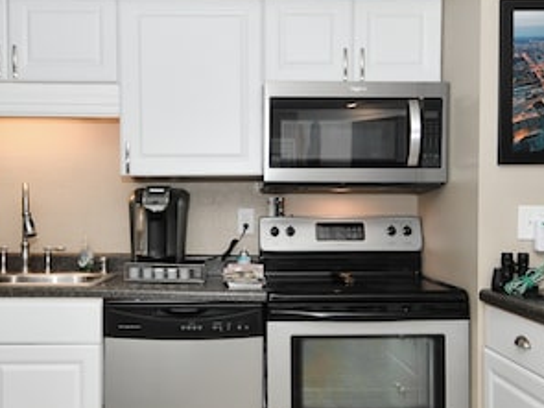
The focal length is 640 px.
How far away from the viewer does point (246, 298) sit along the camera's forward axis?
2381 millimetres

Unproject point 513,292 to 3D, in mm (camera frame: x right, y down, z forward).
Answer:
(803, 299, 2184)

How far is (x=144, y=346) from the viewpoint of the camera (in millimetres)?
2336

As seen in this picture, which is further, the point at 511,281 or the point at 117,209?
the point at 117,209

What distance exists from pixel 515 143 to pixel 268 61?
101 centimetres

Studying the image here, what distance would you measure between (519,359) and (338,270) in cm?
100

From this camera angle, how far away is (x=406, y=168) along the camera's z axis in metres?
2.64

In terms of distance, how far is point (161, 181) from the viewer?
2991 millimetres

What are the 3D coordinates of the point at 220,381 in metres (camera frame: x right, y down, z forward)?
(-0.19, 0.66, 2.34)

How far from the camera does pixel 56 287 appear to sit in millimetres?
2320

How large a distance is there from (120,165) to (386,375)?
1.41 m

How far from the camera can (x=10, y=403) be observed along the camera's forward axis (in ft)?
7.53

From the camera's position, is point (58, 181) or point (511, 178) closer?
point (511, 178)

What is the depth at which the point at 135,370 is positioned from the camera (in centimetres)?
233

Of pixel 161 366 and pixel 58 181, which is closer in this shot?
pixel 161 366

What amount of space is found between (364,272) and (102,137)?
1361 mm

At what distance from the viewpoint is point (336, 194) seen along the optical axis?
9.78 feet

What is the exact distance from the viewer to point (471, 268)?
7.87ft

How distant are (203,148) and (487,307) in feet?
4.13

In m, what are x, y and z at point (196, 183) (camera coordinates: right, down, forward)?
(-0.36, -0.09, 2.99)

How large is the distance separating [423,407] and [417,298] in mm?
405
